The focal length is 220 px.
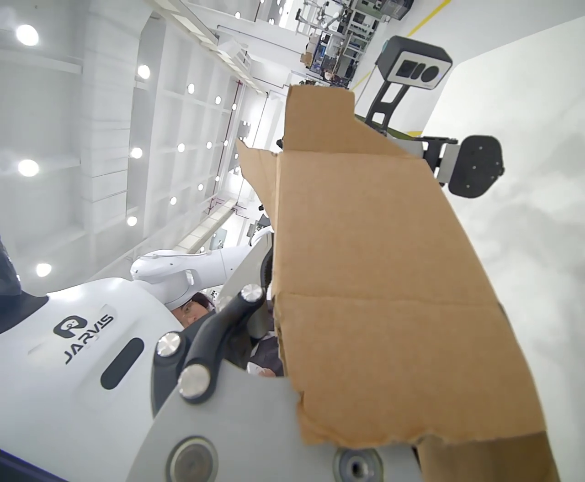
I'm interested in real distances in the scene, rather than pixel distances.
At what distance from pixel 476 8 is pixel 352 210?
2.158m

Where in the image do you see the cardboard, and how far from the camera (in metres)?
[374,274], 0.074 metres

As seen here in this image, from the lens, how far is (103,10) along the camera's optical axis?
120.00 inches

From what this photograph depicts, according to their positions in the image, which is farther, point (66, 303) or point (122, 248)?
point (122, 248)

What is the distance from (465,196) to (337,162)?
7.26 inches

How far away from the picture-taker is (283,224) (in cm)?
8.5

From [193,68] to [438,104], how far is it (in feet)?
21.184

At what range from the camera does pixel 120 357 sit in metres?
0.266

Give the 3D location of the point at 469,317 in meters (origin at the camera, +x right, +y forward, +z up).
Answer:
(0.057, 0.064, -0.028)

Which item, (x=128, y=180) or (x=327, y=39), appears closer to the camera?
(x=327, y=39)

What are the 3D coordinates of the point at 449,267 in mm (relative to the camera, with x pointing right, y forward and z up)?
(59, 75, -14)

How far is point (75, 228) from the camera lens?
403.7 cm

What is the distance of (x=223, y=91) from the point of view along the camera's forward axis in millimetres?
6490

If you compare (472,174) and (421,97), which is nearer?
(472,174)

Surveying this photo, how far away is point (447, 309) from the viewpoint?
66mm

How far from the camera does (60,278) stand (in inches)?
150.25

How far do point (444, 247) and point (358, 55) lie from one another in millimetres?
5399

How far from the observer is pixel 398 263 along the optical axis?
0.253 feet
